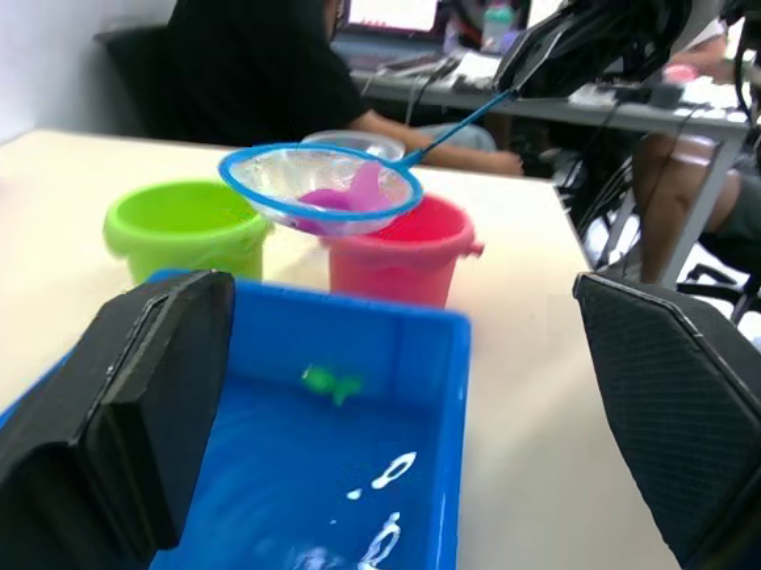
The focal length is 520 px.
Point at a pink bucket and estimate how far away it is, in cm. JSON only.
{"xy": [400, 263], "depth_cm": 33.1}
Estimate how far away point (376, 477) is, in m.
0.277
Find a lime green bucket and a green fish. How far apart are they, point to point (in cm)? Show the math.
Lime green bucket: at (216, 237), depth ~ 33.1 cm
Green fish: at (318, 380), depth ~ 31.6 cm
Offset across the image ~ 11.3 cm
Depth offset = 33.1 - 31.6 = 1.5 cm
Straight-line distance = sqrt(offset across the image**2 + depth offset**2) = sqrt(11.3**2 + 1.5**2) = 11.4 cm
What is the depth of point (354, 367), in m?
0.309
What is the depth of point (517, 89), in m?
0.248
